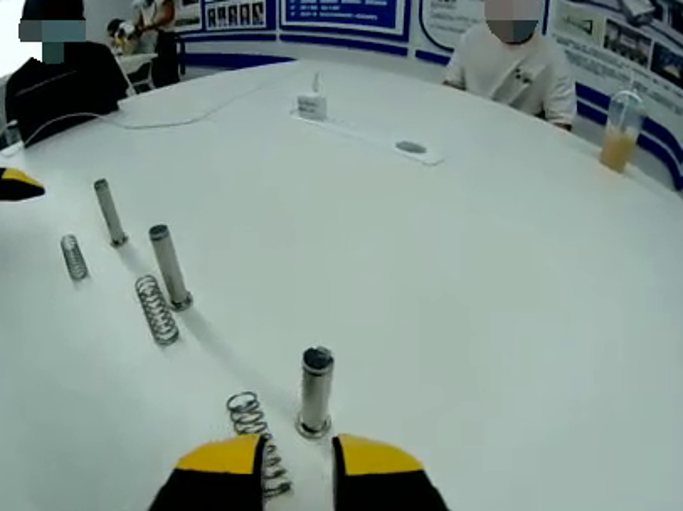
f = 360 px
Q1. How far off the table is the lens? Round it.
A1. approximately 6 inches

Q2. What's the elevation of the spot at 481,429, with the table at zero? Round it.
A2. approximately 0 inches

